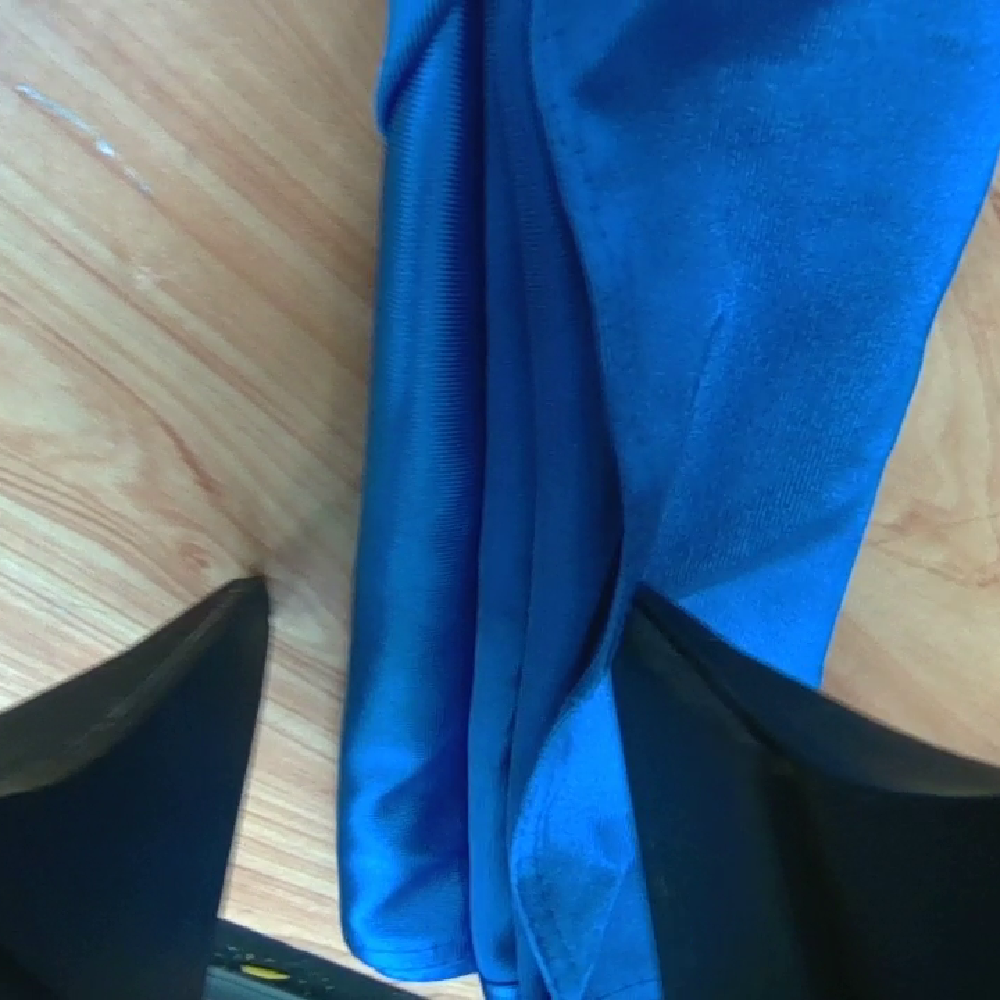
<question>How far forward along the gripper's axis does the cloth at column 689, row 168 sit relative to the gripper's fingertips (millimeters)?</question>
<answer>Only counting the approach direction, the cloth at column 689, row 168 is forward of the fingertip plane by 25 millimeters.</answer>
<question>Is the cloth at column 689, row 168 right of the gripper or left of it?</question>
<answer>With respect to the fingers, the cloth at column 689, row 168 is located on the right.</answer>
